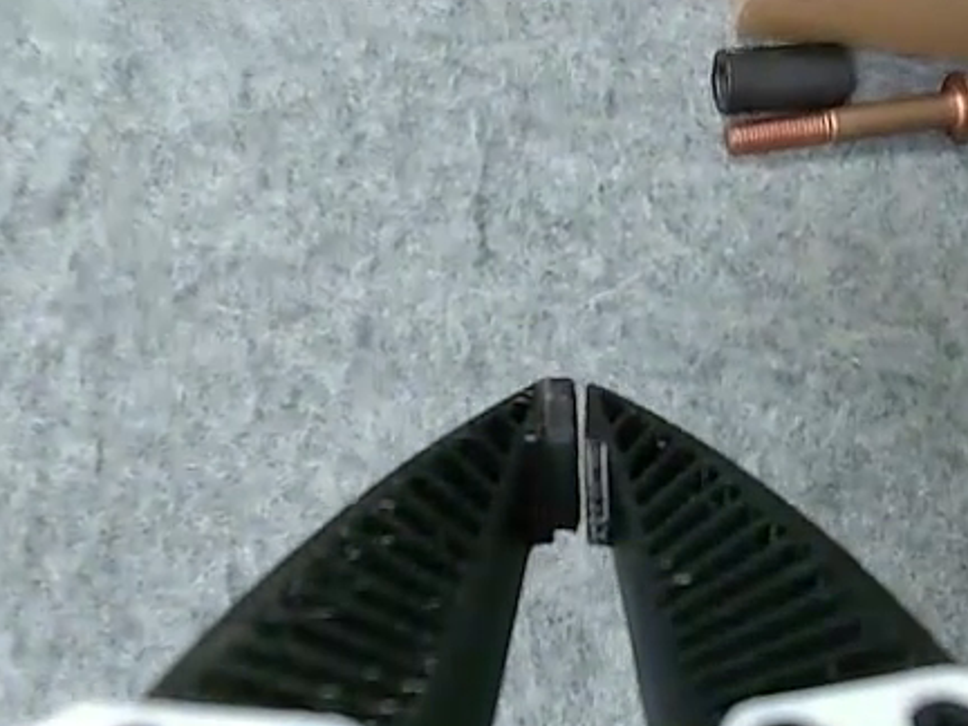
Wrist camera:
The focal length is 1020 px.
Input: From the middle of the image, which direction, right or left, should a sideways sweep go so that it meets the loose bolt near (861, 122) on its way to the border?
Output: Right
Input: Which way should the camera pan to push the loose bolt near (861, 122) out of the frame as quickly as possible: left or right?
Output: Left
